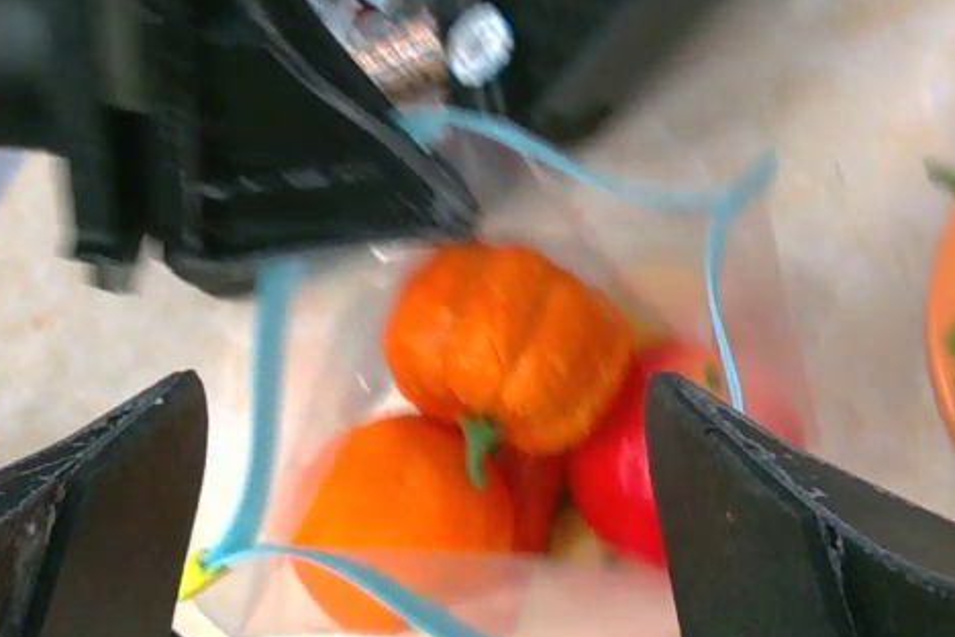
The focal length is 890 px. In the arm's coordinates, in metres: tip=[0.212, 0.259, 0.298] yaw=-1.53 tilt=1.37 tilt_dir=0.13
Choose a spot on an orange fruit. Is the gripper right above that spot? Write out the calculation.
Orange fruit: at (398, 513)
Where the gripper would land: (716, 586)
Gap right in the image ≈ -0.070 m
Gap up in the image ≈ 0.008 m
Image right, in the arm's axes = (cos(yaw), sin(yaw)) = (cos(-1.53), sin(-1.53)) = (0.041, -0.999)
Image up, in the arm's axes = (-sin(yaw), cos(yaw)) = (0.999, 0.041)
Move = gap right * image right + gap up * image up = -0.070 * (0.041, -0.999) + 0.008 * (0.999, 0.041) = (0.005, 0.070) m
Target = tip + move = (0.212, 0.259) + (0.005, 0.070) = (0.217, 0.329) m
Distance to move = sqrt(0.005^2 + 0.070^2) = 0.070 m
Lined up (within 0.02 m)? 0.070 >= 0.02, so no
